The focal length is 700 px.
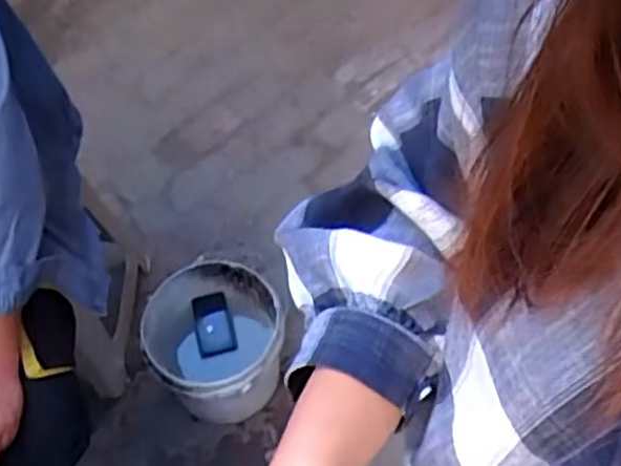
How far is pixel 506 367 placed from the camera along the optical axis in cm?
26.8

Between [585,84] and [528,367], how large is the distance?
0.109 m

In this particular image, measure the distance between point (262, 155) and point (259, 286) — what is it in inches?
17.82

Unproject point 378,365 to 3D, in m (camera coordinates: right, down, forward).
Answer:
(0.036, 0.070, 0.374)

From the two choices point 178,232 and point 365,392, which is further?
point 178,232

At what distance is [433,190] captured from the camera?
1.286 feet

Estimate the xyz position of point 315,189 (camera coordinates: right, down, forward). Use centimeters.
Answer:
(1.2, -11.1, 179.5)

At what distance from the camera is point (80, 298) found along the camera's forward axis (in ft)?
3.559

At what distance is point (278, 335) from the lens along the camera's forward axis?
1294 millimetres

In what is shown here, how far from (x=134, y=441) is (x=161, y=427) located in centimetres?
5.7

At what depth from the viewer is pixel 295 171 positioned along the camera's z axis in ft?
5.765

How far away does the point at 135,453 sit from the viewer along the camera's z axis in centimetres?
140.2

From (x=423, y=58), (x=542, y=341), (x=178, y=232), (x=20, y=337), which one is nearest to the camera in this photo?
(x=542, y=341)

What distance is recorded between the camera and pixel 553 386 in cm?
24.9

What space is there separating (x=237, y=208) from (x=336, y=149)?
0.286 m

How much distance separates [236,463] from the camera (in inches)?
54.98

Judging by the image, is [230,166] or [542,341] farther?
[230,166]

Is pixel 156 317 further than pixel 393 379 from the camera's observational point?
Yes

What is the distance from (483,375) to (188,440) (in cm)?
122.0

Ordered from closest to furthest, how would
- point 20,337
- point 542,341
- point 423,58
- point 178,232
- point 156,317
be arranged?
point 542,341, point 20,337, point 156,317, point 178,232, point 423,58

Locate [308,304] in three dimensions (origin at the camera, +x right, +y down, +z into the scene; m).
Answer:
(-0.001, 0.044, 0.435)

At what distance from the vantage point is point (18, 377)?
910mm

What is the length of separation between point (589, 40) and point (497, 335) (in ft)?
0.395
